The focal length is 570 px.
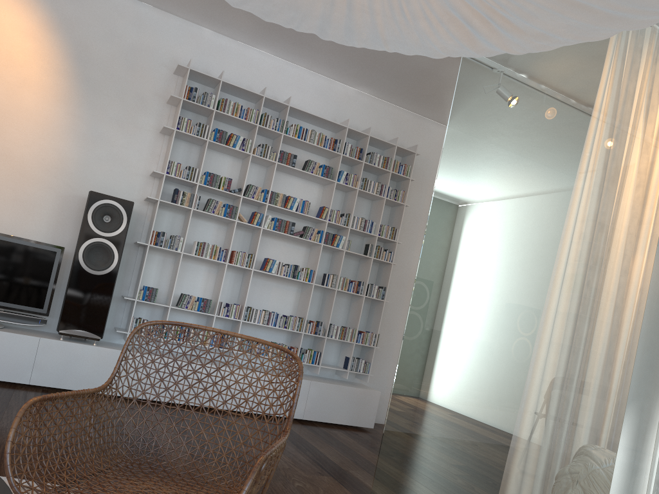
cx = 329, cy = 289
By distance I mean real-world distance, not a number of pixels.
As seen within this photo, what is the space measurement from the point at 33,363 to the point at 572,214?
3296 mm

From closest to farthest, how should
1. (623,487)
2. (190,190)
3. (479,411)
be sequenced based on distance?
(623,487) → (479,411) → (190,190)

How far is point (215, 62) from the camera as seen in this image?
436 centimetres

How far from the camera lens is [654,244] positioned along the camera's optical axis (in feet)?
5.09

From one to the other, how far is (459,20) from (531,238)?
1.05 meters

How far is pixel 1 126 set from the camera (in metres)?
3.80

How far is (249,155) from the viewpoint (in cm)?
431

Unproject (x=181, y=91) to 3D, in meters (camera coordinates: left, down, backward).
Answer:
(1.08, -1.46, -4.17)

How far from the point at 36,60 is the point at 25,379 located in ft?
7.05

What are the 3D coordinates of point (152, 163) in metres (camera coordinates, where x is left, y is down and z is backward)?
(1.31, -0.93, -4.21)

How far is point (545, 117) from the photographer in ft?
6.71

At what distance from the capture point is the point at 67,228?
13.1ft

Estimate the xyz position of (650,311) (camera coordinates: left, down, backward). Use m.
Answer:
(-0.86, 0.06, -1.52)

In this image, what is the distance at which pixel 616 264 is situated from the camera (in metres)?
1.65

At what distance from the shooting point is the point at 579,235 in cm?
179

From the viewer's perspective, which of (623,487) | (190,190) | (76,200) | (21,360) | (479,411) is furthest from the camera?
(190,190)

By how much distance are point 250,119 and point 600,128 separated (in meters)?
2.98

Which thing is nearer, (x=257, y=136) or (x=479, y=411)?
(x=479, y=411)

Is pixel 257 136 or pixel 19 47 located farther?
pixel 257 136

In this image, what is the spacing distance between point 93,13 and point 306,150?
180cm

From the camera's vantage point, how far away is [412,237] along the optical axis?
5158 mm

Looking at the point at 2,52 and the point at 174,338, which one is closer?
the point at 174,338

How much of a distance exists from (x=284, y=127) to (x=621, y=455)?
11.5 feet
